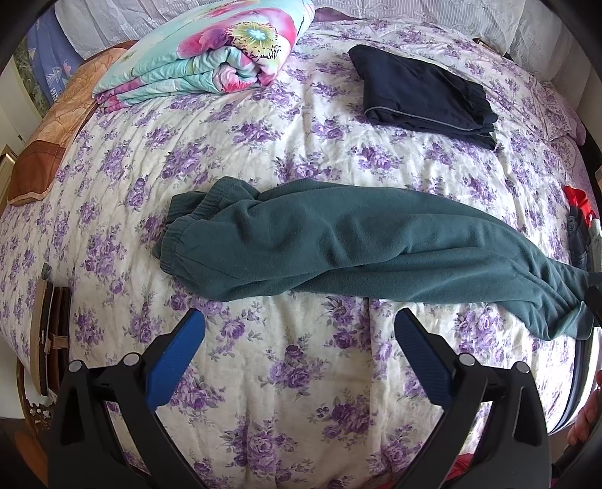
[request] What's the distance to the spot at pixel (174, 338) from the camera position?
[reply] 8.1cm
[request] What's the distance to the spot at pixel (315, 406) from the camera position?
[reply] 16.9cm
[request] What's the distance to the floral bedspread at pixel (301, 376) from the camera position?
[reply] 18.2cm
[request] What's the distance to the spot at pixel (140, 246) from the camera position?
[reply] 21.5cm
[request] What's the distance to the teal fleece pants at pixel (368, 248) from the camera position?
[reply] 19.7cm
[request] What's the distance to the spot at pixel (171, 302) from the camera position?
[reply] 19.1cm
